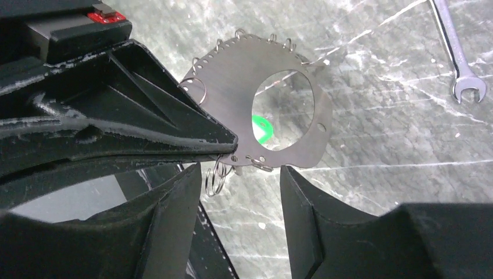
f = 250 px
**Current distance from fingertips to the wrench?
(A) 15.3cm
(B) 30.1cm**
B

